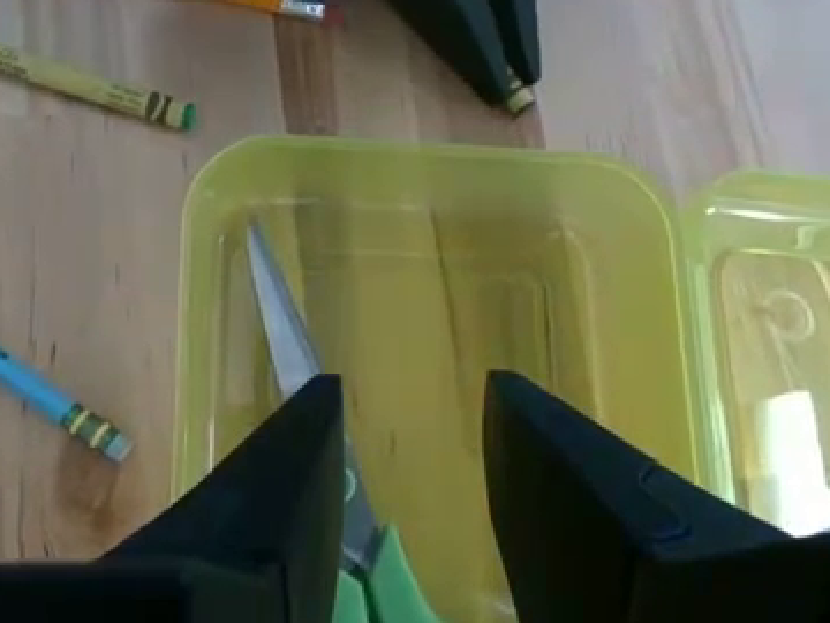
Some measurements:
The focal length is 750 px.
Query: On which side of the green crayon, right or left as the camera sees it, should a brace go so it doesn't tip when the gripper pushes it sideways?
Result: left
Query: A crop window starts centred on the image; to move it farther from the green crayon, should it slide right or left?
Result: right
